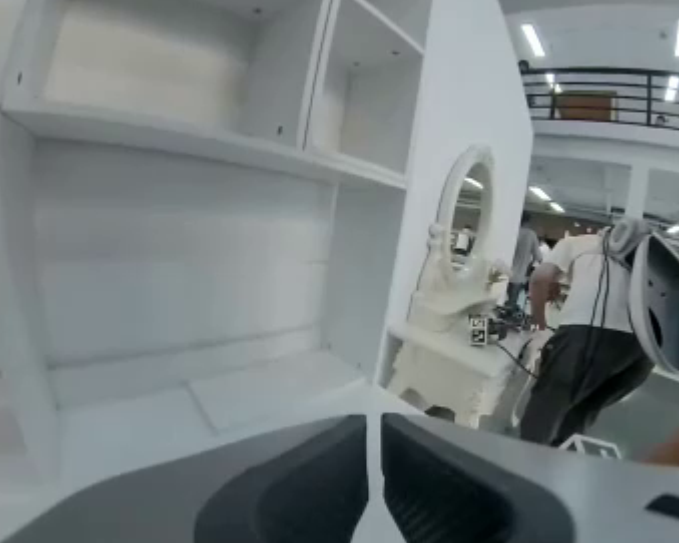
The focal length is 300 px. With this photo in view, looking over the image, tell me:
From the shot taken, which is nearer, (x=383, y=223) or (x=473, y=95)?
(x=383, y=223)

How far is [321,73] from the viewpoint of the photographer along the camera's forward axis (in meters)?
0.448

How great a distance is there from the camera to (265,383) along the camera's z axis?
27.74 inches

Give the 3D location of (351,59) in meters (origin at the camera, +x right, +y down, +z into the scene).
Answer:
(0.020, -0.541, 0.681)

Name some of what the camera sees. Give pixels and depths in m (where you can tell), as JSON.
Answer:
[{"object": "white desktop", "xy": [137, 413], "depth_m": 0.529}, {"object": "standing person", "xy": [587, 321]}, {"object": "oval mirror", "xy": [471, 199]}]

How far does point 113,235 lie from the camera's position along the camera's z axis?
517mm

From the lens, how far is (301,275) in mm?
835

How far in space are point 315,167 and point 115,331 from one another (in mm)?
519

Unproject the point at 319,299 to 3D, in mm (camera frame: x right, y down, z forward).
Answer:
(-60, 83, 895)

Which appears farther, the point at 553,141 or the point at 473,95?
the point at 553,141

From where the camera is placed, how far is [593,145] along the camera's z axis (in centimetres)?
305.5

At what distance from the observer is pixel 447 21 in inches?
39.20

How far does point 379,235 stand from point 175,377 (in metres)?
0.587

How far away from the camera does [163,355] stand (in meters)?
0.623

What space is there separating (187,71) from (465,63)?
1.219m

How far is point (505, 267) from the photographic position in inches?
68.14

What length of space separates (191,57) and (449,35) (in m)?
1.066
